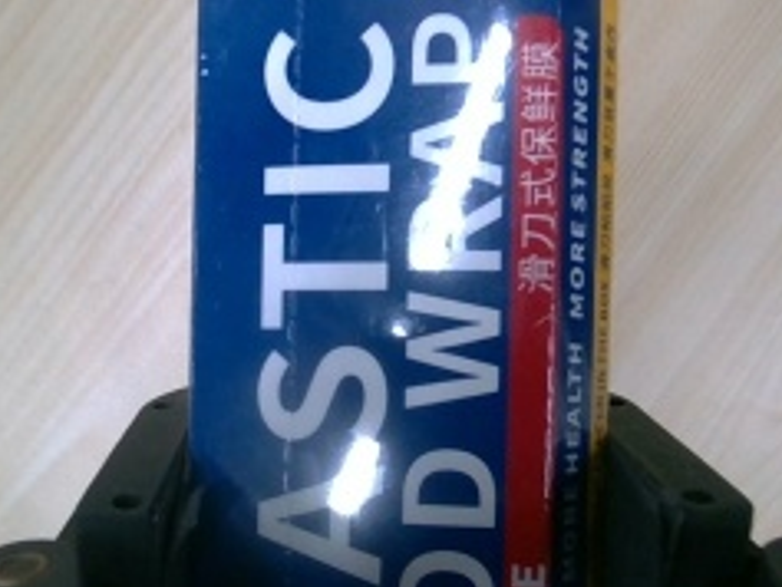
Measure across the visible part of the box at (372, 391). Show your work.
Actual span ≈ 4.6 cm
Endpoints: (192, 388), (601, 396)
Span in the image = √((601 - 192)² + (396 - 388)²) = 409 px
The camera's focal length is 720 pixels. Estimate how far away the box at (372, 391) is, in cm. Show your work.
Depth = focal length × actual span / span in the image = 720 × 4.6 / 409 = 8.1 cm
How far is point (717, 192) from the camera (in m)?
0.235
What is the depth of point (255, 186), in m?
0.081
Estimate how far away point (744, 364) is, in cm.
23.9
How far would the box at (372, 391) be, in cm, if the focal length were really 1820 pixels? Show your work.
Depth = focal length × actual span / span in the image = 1820 × 4.6 / 409 = 20.5 cm
